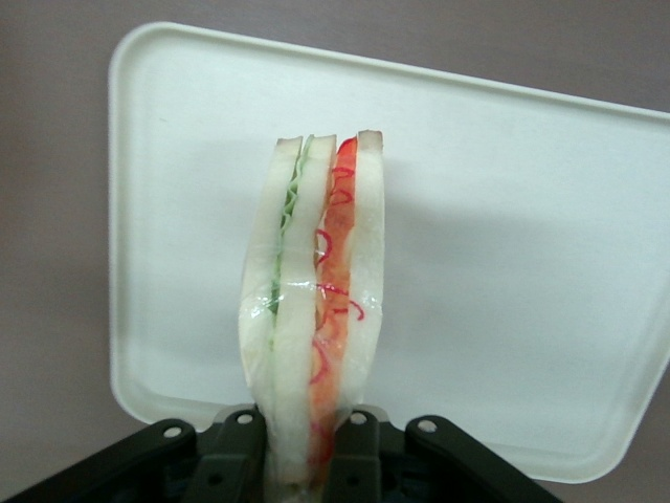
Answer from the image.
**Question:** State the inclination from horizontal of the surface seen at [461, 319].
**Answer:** 0 degrees

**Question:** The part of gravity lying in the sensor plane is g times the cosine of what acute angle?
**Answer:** 74 degrees

